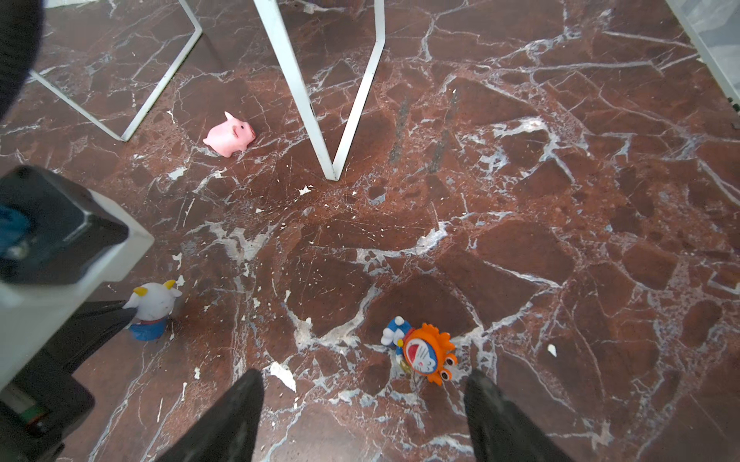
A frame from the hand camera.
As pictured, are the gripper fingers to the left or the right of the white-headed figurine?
right
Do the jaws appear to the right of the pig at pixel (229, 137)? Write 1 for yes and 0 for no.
1
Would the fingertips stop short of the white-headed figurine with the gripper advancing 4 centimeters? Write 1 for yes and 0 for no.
1
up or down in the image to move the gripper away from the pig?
down
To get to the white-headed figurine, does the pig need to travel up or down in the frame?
down
